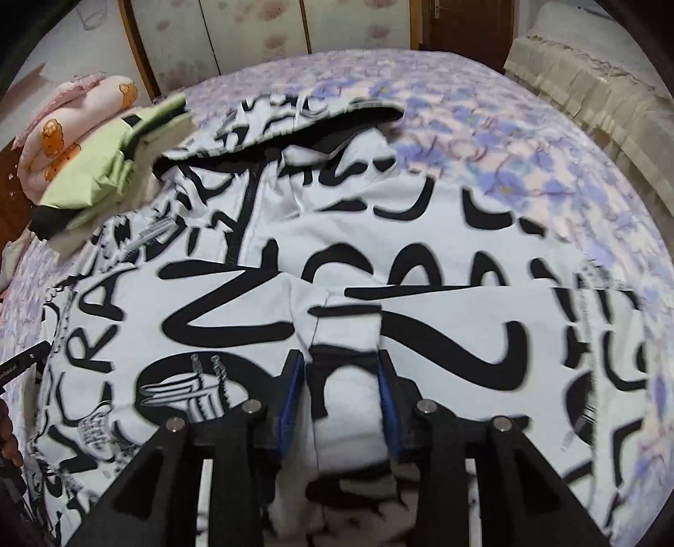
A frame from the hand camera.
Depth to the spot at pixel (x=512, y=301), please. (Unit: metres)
It's roughly 0.129 metres from the lens.
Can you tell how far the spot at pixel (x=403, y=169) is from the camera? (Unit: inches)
8.9 inches from the camera.
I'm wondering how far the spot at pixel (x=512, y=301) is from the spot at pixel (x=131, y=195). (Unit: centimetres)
They're about 39.7 centimetres apart.
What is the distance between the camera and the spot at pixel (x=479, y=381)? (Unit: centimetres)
10.8 centimetres or so.
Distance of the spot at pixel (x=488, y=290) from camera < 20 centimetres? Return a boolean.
True
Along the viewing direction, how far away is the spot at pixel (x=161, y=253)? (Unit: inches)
I'd estimate 7.3 inches.
